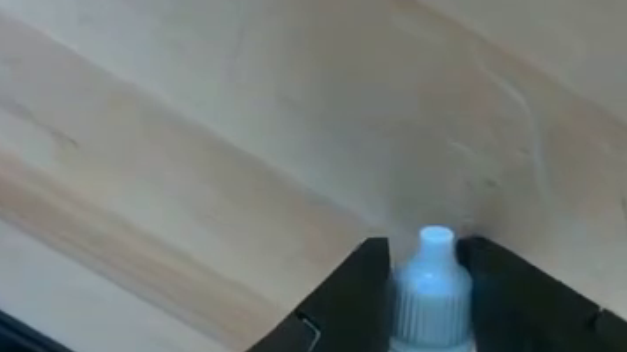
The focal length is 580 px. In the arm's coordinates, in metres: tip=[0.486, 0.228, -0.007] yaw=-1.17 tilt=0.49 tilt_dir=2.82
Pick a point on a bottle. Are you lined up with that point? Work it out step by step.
Bottle: at (430, 342)
Spot straight below the gripper: (440, 270)
Gap right in the image ≈ 0.003 m
Gap up in the image ≈ 0.004 m
Image right, in the arm's axes = (cos(yaw), sin(yaw)) = (cos(-1.17), sin(-1.17)) = (0.390, -0.921)
Image up, in the arm's axes = (-sin(yaw), cos(yaw)) = (0.921, 0.390)
Move = gap right × image right + gap up × image up = 0.003 × (0.390, -0.921) + 0.004 × (0.921, 0.390) = (0.005, -0.001) m
Target = tip + move = (0.486, 0.228) + (0.005, -0.001) = (0.491, 0.227) m
Length of the move = √(0.005² + (-0.001)²) = 0.005 m
Lined up (within 0.02 m)? 0.005 < 0.02, so yes
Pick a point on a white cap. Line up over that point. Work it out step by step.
White cap: at (434, 280)
Spot straight below the gripper: (440, 270)
Gap right in the image ≈ 0.001 m
Gap up in the image ≈ 0.012 m
Image right, in the arm's axes = (cos(yaw), sin(yaw)) = (cos(-1.17), sin(-1.17)) = (0.390, -0.921)
Image up, in the arm's axes = (-sin(yaw), cos(yaw)) = (0.921, 0.390)
Move = gap right × image right + gap up × image up = 0.001 × (0.390, -0.921) + 0.012 × (0.921, 0.390) = (0.011, 0.004) m
Target = tip + move = (0.486, 0.228) + (0.011, 0.004) = (0.497, 0.232) m
Length of the move = √(0.011² + 0.004²) = 0.012 m
Lined up before moving (within 0.02 m)? 0.012 < 0.02, so yes
